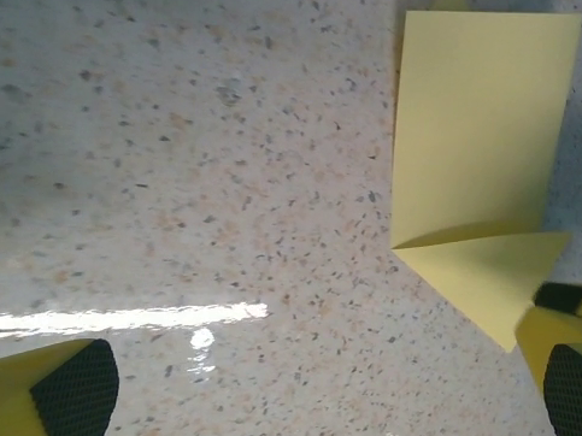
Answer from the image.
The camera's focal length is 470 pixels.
Depth estimate for point x=47, y=217, please. (Unit: inches) Answer in a sentence. The distance between the lens and point x=47, y=217 is 5.1 in.
If I'm looking through this camera, how far away is point x=10, y=53? (Unit: inches) Answer in a sentence. Point x=10, y=53 is at a depth of 4.5 in.
Which of point x=362, y=329 or point x=260, y=199 is the shorter distance from the camera? Answer in a sentence. In this photo, of point x=362, y=329 and point x=260, y=199, the one closer to the camera is point x=260, y=199.
Depth to point x=545, y=351, please. (Unit: inches) Answer in a sentence. From the viewpoint of this photo, point x=545, y=351 is 6.9 in away.
What depth would a depth sensor at the camera report for point x=260, y=296? (Unit: inches) Answer in a sentence. From the viewpoint of this photo, point x=260, y=296 is 6.8 in away.
How far from the camera would you say point x=393, y=35 is? (Unit: inches) Answer in a sentence. Point x=393, y=35 appears at a camera distance of 6.6 in.
How far are point x=545, y=351 and point x=47, y=217 from each other? (Unit: inches) Answer in a sentence. The straight-line distance between point x=545, y=351 and point x=47, y=217 is 6.9 in.
I need the actual distance from point x=362, y=329 to point x=393, y=35, not the on-screen one. (Unit: inches) Answer in a sentence. Between point x=362, y=329 and point x=393, y=35, the distance is 4.8 in.
